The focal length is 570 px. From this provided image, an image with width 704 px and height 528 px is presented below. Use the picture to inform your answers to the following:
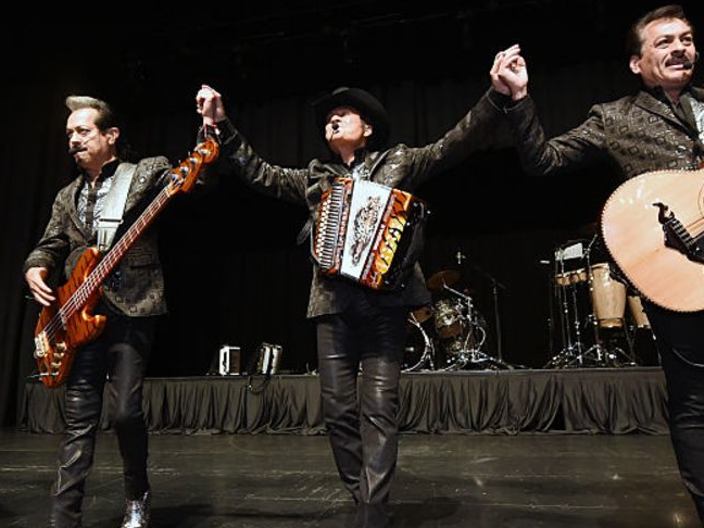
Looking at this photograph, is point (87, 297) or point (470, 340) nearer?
point (87, 297)

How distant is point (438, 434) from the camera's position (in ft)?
20.0

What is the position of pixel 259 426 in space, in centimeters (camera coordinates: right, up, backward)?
(-109, -192, -670)

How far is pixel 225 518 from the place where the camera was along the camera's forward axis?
9.34ft

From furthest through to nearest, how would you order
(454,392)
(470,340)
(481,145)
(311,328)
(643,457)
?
(311,328)
(470,340)
(454,392)
(643,457)
(481,145)

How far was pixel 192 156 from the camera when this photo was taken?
255cm

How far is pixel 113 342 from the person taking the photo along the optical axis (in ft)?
8.47

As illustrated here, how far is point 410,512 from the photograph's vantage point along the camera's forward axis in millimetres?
2886

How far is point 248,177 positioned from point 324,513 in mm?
1730

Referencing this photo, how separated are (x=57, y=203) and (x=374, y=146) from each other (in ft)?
5.19

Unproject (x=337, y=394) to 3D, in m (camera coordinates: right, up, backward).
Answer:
(-0.06, -0.54, -2.32)

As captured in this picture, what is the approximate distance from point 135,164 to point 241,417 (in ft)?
15.2

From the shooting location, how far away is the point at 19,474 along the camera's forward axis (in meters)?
4.16

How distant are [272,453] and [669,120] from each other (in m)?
4.16

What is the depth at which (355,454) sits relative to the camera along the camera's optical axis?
2368 millimetres

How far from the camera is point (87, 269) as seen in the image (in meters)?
2.45

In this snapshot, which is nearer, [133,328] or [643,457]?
[133,328]

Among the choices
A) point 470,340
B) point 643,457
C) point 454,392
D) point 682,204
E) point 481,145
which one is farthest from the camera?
point 470,340

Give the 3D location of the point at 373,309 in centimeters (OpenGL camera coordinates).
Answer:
(8, -18, -224)

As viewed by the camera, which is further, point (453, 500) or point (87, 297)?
point (453, 500)

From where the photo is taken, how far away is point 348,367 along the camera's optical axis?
232cm

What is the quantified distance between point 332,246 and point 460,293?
592 centimetres

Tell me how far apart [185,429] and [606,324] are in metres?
5.34
